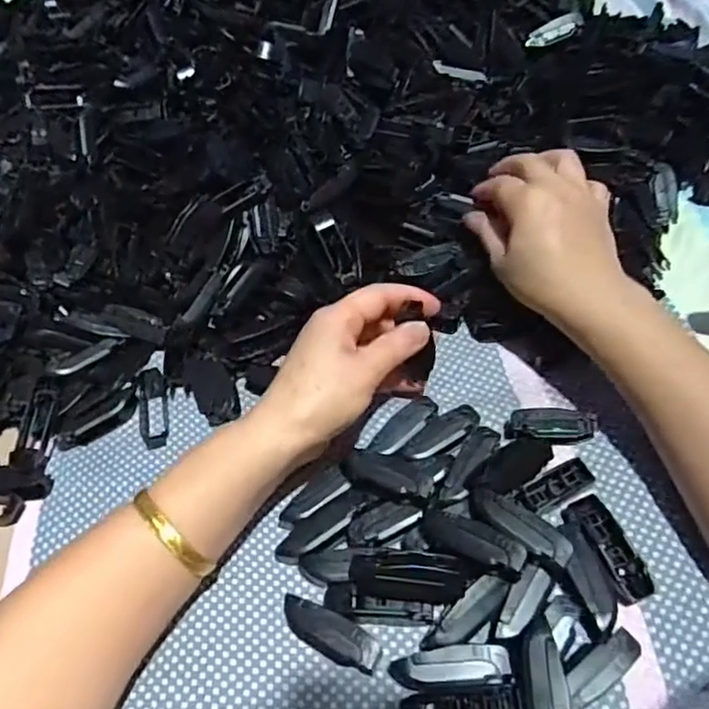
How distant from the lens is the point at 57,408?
1.303 ft

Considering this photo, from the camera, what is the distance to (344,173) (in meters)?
0.43

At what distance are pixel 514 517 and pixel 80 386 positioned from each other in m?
0.28

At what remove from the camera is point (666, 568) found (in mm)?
318

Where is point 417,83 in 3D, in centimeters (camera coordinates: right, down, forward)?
(5.1, -21.9, 49.5)

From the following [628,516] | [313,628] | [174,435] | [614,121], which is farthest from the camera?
[614,121]

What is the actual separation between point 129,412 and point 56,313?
99 millimetres

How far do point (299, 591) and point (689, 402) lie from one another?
0.23 m

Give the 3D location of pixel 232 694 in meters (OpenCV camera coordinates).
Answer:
(-0.061, 0.169, 0.304)

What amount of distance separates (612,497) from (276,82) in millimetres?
382

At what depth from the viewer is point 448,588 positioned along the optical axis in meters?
0.30

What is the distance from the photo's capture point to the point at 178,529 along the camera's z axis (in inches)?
11.54

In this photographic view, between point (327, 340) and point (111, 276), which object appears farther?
point (111, 276)

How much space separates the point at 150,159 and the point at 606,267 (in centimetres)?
32.4

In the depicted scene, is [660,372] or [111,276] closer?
[660,372]

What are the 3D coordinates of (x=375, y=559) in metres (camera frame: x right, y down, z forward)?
(0.011, 0.104, 0.311)

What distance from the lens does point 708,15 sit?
2.070 ft

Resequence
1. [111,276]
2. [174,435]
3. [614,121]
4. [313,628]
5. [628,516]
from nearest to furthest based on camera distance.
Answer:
[313,628]
[628,516]
[174,435]
[111,276]
[614,121]

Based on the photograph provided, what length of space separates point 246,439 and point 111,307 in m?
0.20

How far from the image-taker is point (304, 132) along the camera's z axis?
18.03 inches

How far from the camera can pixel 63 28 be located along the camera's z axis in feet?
1.70

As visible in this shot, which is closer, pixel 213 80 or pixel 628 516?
pixel 628 516

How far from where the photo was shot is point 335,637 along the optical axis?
30.1cm
